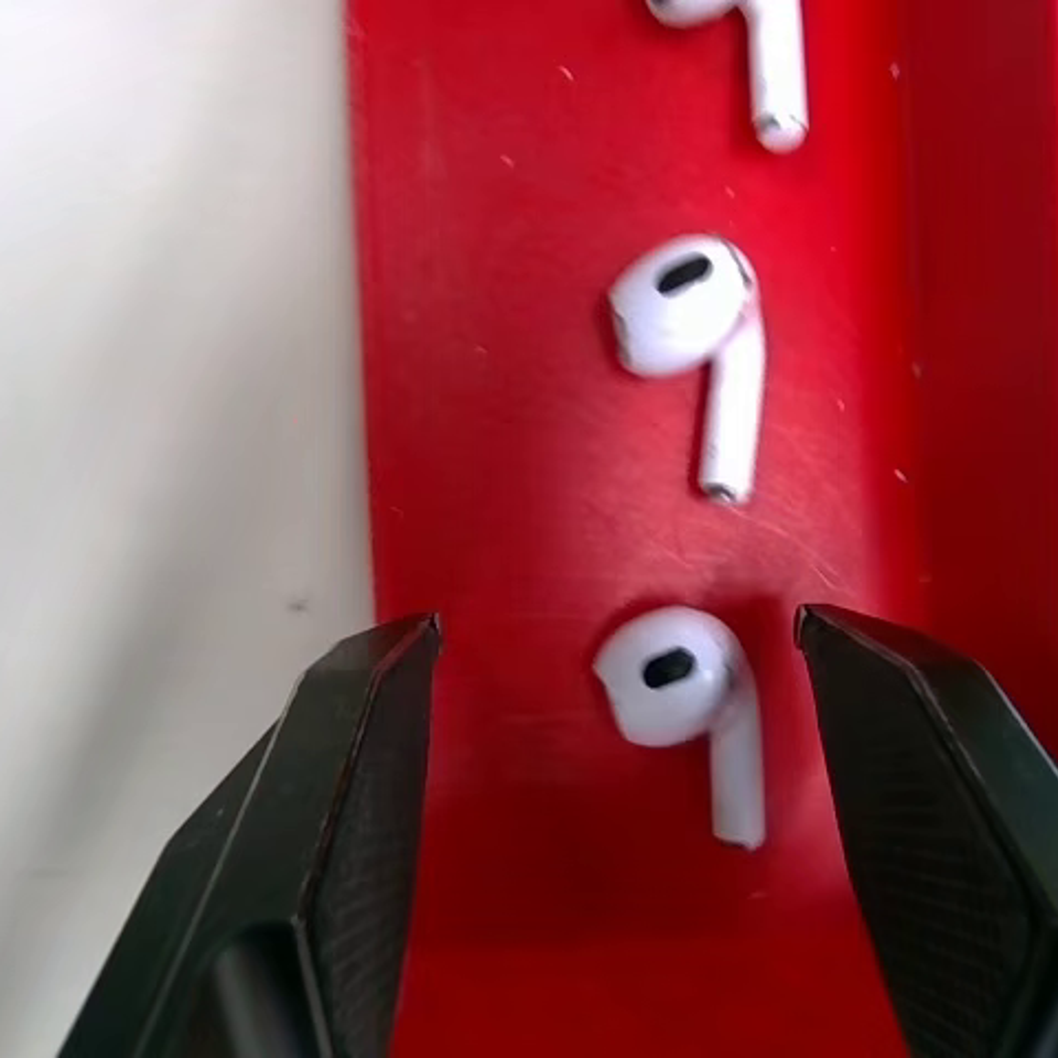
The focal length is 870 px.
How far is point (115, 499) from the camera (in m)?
0.11
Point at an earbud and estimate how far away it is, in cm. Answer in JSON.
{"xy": [675, 673], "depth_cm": 10.4}
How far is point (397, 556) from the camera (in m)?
0.11
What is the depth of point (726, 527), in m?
0.11
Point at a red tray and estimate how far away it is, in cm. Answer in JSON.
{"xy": [538, 142], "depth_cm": 11.1}
